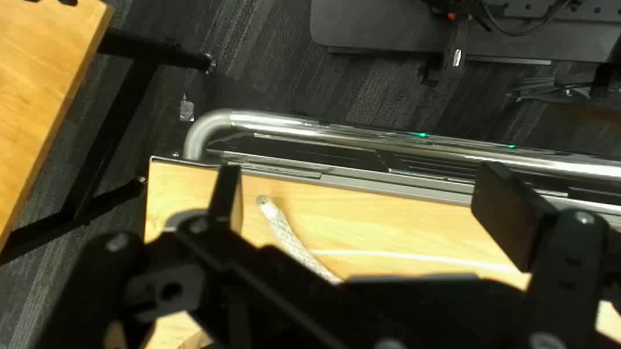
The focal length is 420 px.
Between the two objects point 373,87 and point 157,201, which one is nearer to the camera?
point 157,201

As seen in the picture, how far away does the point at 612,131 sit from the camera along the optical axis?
4.214ft

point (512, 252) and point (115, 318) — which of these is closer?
point (115, 318)

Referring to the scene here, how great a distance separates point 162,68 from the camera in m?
1.404

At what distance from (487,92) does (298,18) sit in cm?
62.9

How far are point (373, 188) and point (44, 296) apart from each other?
1.634 m

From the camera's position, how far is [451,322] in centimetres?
8.4

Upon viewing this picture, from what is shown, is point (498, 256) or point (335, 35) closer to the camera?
point (498, 256)

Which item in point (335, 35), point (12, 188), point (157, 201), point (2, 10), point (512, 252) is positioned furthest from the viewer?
point (12, 188)

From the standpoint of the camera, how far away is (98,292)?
86mm

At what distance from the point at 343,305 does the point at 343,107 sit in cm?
132.1

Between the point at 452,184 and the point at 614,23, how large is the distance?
29.1 cm

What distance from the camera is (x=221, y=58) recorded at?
1378 millimetres

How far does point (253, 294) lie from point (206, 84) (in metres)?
1.388

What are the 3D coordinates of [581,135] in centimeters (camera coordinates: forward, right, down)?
(130.1, 81.8, -11.9)

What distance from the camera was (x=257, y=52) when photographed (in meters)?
1.362

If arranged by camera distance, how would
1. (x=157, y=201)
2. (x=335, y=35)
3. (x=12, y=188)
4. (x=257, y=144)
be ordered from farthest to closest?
(x=12, y=188) > (x=335, y=35) > (x=257, y=144) > (x=157, y=201)

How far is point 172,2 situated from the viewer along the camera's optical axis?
4.450 ft

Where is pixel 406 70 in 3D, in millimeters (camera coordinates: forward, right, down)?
(1320, 299, -326)

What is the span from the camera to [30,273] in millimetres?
1569

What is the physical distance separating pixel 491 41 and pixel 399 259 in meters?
0.297

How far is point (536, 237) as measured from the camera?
0.418ft

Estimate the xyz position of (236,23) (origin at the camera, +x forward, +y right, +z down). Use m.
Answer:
(1.348, -0.239, -0.490)
